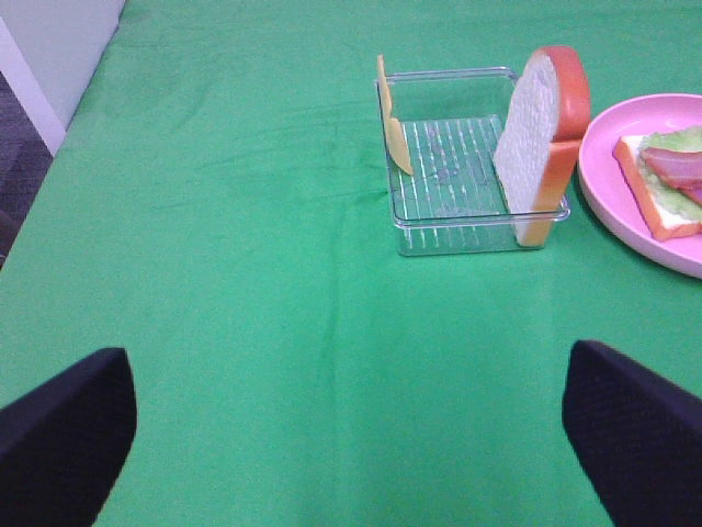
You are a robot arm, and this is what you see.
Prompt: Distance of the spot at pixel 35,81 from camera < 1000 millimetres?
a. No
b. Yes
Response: b

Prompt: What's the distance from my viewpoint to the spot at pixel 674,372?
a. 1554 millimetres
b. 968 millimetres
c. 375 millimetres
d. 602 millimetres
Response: c

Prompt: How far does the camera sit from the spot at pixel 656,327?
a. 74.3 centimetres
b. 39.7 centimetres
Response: b

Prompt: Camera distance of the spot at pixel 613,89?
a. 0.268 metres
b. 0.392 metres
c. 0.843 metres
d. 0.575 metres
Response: d

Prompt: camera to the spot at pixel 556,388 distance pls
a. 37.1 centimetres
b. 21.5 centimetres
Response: a

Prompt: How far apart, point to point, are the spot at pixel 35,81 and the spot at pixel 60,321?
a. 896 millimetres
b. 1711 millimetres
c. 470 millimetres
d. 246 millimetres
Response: d

